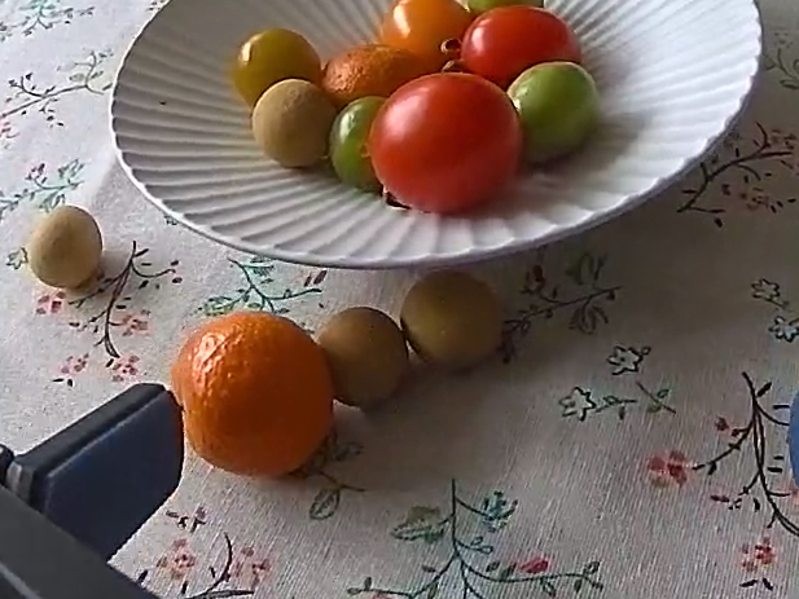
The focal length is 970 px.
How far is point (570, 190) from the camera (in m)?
0.26
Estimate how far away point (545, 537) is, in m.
0.21
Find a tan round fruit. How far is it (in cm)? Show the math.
Position in the image: (367, 348)
Edge pixels: (350, 308), (381, 401)
Span in the image = √((381 - 350)² + (401 - 308)²) = 98 px
Physical span ≈ 2.5 cm
Depth = focal length · physical span / span in the image = 970 · 2.5 / 98 = 24.7 cm
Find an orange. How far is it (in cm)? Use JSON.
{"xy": [251, 383], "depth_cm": 21.3}
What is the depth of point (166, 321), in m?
0.28
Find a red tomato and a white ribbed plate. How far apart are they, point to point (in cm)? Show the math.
Red tomato: at (446, 137), depth ≈ 24.4 cm
White ribbed plate: at (662, 14), depth ≈ 31.9 cm
Difference in the image plane ≈ 8.2 cm
Depth difference = 31.9 - 24.4 = 7.5 cm
Straight-line distance = √(difference in the image plane² + depth difference²) = √(8.2² + 7.5²) = 11.1 cm
